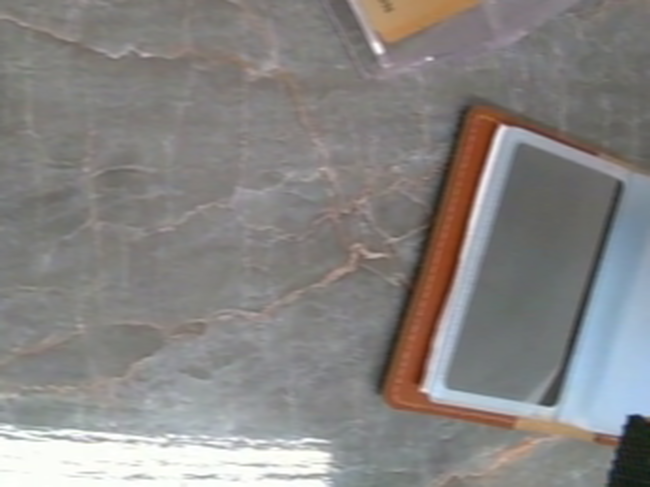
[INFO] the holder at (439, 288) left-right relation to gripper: right
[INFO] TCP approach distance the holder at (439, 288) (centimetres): 14
